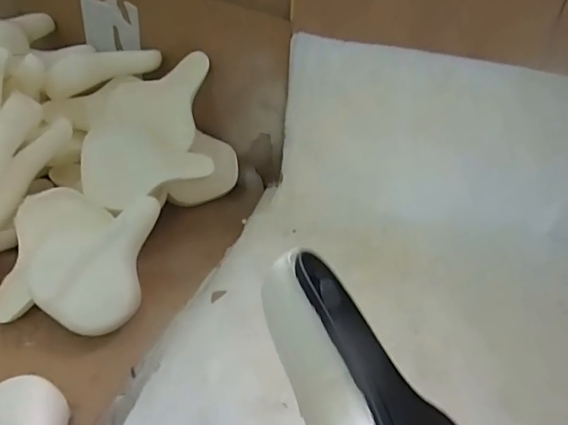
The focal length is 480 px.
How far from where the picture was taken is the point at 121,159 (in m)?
0.919

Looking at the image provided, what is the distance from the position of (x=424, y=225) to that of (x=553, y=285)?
23.6 centimetres

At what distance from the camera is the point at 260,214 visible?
956 millimetres

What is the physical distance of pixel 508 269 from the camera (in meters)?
0.772

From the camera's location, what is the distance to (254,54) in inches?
37.35

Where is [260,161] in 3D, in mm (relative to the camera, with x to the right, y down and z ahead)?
(-53, -118, 1094)

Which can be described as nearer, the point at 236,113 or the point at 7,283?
the point at 7,283

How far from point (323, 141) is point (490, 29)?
0.325m

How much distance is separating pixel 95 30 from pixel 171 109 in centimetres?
37.0

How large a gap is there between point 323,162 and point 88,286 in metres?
0.463

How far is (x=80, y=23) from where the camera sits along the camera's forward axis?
1167 millimetres

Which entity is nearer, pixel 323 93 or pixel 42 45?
pixel 323 93

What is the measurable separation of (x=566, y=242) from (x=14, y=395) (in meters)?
0.920

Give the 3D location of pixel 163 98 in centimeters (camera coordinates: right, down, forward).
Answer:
(-24.1, -22.9, 95.6)

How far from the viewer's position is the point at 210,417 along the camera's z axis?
2.083 feet

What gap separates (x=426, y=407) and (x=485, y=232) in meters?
0.532

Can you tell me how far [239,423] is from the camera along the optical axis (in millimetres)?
622

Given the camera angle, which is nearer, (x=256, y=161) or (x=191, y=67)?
(x=191, y=67)

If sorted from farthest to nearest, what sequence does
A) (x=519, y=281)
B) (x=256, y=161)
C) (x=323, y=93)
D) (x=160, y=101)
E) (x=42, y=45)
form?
(x=42, y=45), (x=256, y=161), (x=160, y=101), (x=323, y=93), (x=519, y=281)

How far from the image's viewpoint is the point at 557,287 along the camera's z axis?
0.782m

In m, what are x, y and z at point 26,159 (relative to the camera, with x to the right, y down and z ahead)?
(-0.473, -0.098, 0.871)

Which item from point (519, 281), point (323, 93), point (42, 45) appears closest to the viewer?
point (519, 281)

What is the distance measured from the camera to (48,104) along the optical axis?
1.014 m
